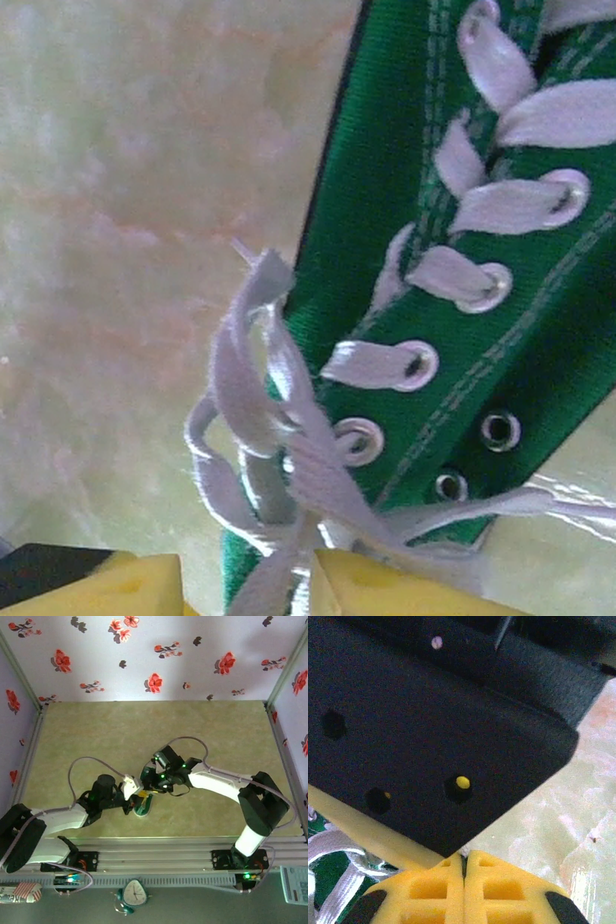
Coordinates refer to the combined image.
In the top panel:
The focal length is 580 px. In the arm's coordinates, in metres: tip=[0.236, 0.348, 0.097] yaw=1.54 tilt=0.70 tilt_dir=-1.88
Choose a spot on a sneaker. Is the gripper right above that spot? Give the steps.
Sneaker: pixel (566, 292)
Spot straight below the gripper: (257, 570)
Offset right in the image ≈ 0.033 m
Offset up in the image ≈ 0.042 m
Image right, in the arm's axes = (cos(yaw), sin(yaw)) = (cos(1.54), sin(1.54)) = (0.031, 1.000)
Image up, in the arm's axes = (-sin(yaw), cos(yaw)) = (-1.000, 0.031)
Move = offset right × image right + offset up × image up = 0.033 × (0.031, 1.000) + 0.042 × (-1.000, 0.031) = (-0.041, 0.034) m
Goal = tip + move = (0.236, 0.348) + (-0.041, 0.034) = (0.195, 0.382) m
Length of the move = √((-0.041)² + 0.034²) = 0.053 m
Lined up (within 0.02 m)? 0.053 ≥ 0.02, so no
